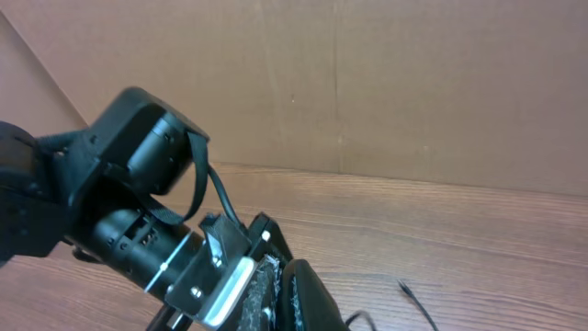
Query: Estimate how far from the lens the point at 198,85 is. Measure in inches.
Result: approx. 28.2 inches
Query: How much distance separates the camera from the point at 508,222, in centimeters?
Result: approx. 62.2 centimeters
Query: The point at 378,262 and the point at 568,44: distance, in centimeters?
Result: approx. 48.2 centimeters
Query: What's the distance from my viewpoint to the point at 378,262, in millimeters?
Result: approx. 607 millimeters
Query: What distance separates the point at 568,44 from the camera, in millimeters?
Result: approx. 455 millimeters
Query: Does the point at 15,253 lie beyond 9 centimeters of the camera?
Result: yes
